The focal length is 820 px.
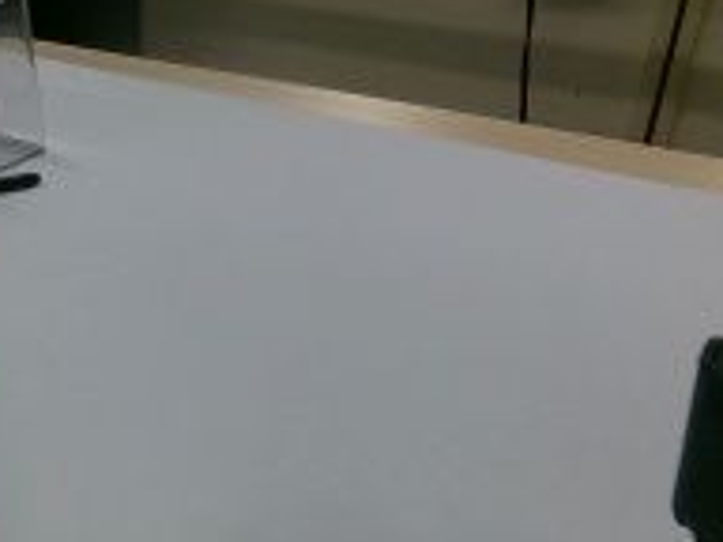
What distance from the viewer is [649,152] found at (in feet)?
1.713

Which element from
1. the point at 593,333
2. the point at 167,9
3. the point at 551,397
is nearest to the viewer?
the point at 551,397

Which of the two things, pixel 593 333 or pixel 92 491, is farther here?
pixel 593 333

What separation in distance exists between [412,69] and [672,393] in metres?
1.410

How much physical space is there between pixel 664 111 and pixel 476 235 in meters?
1.256

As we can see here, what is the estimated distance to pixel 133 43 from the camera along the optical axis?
1485 millimetres

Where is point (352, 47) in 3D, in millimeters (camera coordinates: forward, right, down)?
(1657, -27, -440)

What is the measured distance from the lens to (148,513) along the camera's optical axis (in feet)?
0.721

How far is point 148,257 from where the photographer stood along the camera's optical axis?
344 mm

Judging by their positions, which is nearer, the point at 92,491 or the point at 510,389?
the point at 92,491

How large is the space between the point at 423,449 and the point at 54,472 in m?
0.111

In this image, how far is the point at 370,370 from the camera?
0.935ft

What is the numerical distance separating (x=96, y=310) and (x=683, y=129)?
1.403 metres

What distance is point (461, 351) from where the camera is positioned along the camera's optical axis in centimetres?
29.9

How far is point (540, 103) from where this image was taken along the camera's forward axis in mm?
1576

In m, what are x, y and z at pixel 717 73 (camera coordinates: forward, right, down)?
(1.473, 0.561, -0.318)

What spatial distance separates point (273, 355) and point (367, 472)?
6.4cm

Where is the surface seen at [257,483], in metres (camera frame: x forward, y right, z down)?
(0.234, -0.030, 0.062)

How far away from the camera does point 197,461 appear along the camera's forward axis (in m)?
0.240

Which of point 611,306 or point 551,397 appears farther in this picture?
point 611,306

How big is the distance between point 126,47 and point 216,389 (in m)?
1.332

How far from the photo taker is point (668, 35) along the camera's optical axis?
4.787 ft

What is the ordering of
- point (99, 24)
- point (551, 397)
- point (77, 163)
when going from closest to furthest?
point (551, 397)
point (77, 163)
point (99, 24)
